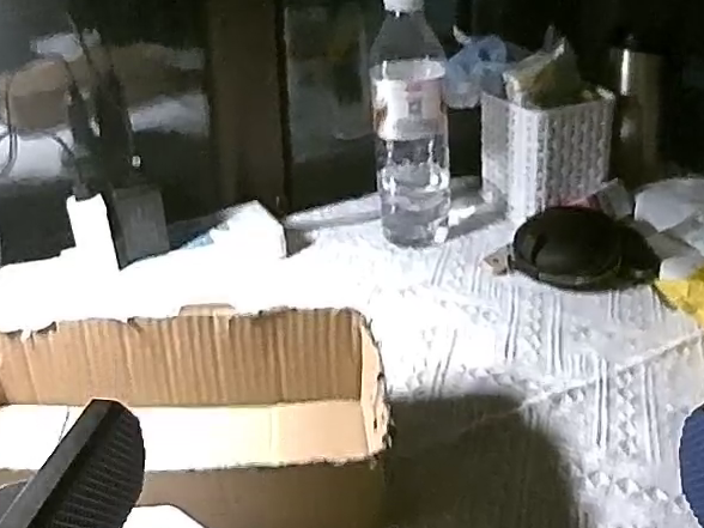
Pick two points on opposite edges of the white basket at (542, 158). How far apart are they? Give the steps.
Physical span: about 12.1 cm
Edge pixels: (482, 158), (610, 150)
Apparent span = sqrt((610 - 482)^2 + (158 - 150)^2) = 128 px
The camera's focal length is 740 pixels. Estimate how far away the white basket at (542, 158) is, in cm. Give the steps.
Depth = focal length * physical span / apparent span = 740 * 12.1 / 128 = 70.0 cm
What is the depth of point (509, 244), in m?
0.623
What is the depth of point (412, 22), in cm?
58.7
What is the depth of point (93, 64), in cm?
63.3
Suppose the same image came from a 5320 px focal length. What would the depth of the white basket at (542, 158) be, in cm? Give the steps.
Depth = focal length * physical span / apparent span = 5320 * 12.1 / 128 = 502.9 cm
